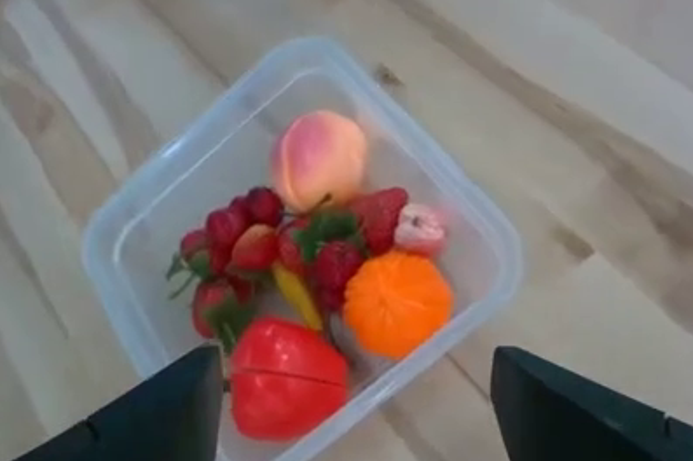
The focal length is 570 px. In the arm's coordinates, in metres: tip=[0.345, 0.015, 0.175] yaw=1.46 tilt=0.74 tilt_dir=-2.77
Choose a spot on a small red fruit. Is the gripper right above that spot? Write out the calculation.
Small red fruit: at (257, 243)
Where the gripper would land: (490, 411)
Error right in the image ≈ -0.105 m
Error up in the image ≈ 0.084 m
Image right, in the arm's axes = (cos(yaw), sin(yaw)) = (cos(1.46), sin(1.46)) = (0.111, 0.994)
Image up, in the arm's axes = (-sin(yaw), cos(yaw)) = (-0.994, 0.111)
Move = error right × image right + error up × image up = -0.105 × (0.111, 0.994) + 0.084 × (-0.994, 0.111) = (-0.095, -0.095) m
Goal = tip + move = (0.345, 0.015) + (-0.095, -0.095) = (0.250, -0.080) m
Length of the move = √((-0.095)² + (-0.095)²) = 0.134 m
Lined up (within 0.02 m)? 0.134 ≥ 0.02, so no
